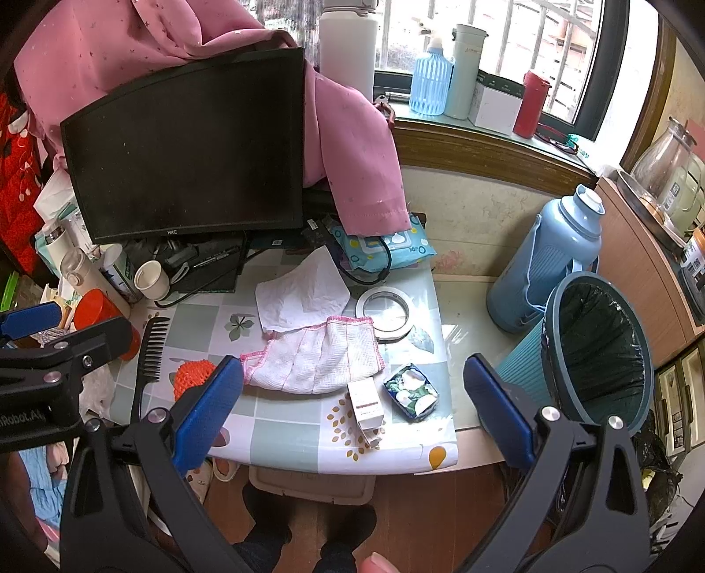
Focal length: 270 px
> Could you tell me how far apart the table at (308, 445) and the spot at (548, 276) really are, in metres? Round it.
0.50 metres
> Based on this photo, what's the distance between the spot at (487, 359) and the spot at (516, 421), in metres? Round it.
0.57 metres
> Along the viewing direction, how far away is the table at (308, 445), in metres? Round it.
0.33 metres
> camera to the spot at (353, 449) distance pls
(Unit: metres) Round it.
0.32 metres
